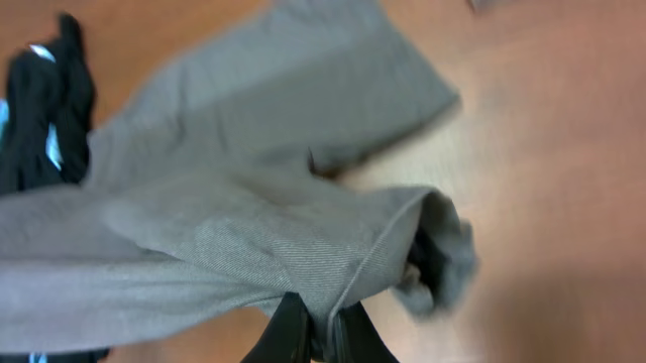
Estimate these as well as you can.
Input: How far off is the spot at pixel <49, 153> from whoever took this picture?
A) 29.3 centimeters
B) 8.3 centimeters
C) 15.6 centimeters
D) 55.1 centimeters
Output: D
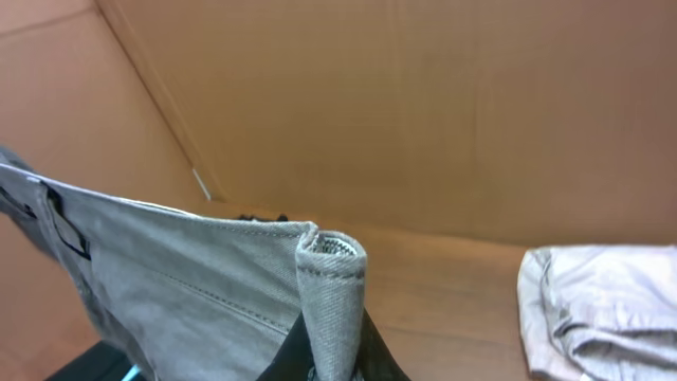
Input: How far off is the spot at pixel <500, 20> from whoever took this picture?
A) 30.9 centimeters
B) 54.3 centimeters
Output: B
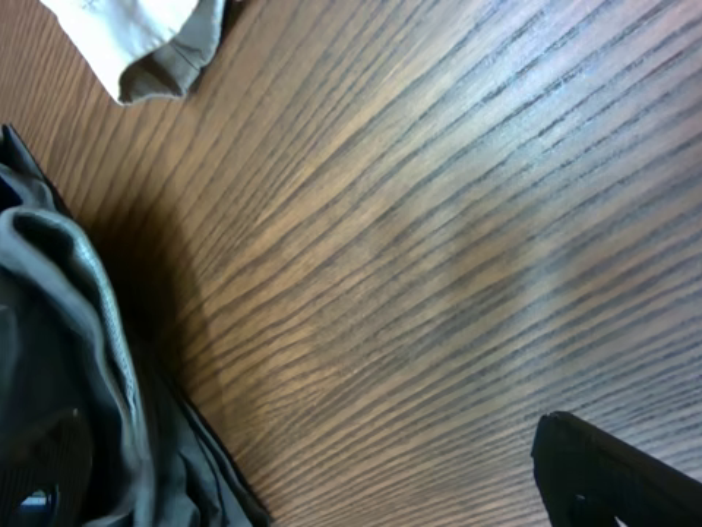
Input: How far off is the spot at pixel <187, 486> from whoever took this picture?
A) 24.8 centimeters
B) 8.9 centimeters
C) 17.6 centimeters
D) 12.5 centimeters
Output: A
